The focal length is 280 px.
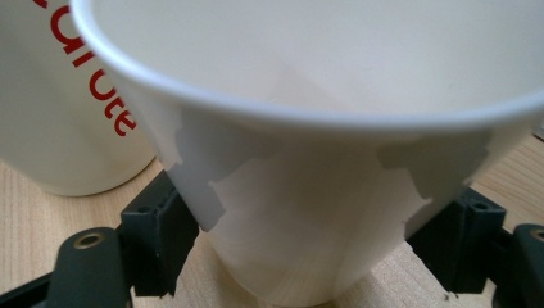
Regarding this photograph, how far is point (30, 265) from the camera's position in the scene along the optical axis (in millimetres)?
114

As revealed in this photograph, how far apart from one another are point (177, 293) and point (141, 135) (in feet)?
0.229

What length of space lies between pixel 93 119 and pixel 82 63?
23 mm

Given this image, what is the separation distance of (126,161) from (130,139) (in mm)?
12

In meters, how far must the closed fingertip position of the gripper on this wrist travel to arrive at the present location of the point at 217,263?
0.049

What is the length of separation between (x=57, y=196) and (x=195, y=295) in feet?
0.281

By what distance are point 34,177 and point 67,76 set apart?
0.180 feet

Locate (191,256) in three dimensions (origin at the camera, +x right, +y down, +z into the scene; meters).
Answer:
(-0.033, 0.043, 0.116)

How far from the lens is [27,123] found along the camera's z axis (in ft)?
0.313

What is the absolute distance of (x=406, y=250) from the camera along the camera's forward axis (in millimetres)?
117

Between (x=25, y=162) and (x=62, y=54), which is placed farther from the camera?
(x=25, y=162)

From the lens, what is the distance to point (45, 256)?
0.116 metres

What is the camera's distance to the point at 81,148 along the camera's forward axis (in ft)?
0.364

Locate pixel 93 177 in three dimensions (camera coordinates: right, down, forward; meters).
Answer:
(-0.080, 0.011, 0.124)

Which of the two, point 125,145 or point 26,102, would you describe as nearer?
point 26,102

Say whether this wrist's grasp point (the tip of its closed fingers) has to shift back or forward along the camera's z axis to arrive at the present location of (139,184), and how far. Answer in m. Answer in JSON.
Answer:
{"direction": "forward", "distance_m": 0.025}

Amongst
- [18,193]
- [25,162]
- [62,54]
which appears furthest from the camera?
[18,193]

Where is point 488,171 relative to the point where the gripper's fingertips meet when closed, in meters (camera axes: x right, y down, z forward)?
(0.101, 0.002, 0.028)

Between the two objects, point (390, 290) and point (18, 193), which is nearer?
point (390, 290)

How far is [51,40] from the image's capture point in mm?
83

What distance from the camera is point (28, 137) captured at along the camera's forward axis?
9.9cm

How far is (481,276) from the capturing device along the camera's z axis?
6.6 centimetres

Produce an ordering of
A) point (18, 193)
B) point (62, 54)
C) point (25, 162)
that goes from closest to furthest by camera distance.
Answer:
point (62, 54), point (25, 162), point (18, 193)

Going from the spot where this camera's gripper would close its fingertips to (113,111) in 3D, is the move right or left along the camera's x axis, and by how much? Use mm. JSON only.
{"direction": "left", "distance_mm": 72}

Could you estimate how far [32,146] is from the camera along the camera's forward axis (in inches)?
4.04

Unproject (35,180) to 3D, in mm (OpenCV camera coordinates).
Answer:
(-102, 12, 120)
